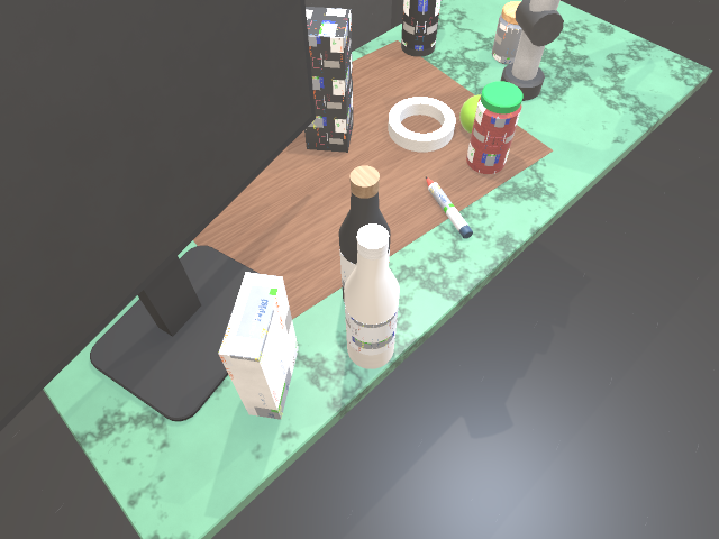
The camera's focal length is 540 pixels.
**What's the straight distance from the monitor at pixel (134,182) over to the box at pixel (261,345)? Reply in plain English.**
About 19.3 centimetres.

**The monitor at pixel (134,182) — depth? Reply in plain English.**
Looks like 50.6 centimetres.

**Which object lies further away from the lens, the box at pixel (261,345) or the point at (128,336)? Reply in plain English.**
The point at (128,336) lies farther out.

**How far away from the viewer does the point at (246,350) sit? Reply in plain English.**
Looks like 51.1 centimetres.

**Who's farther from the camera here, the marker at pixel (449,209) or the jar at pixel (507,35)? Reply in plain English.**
the jar

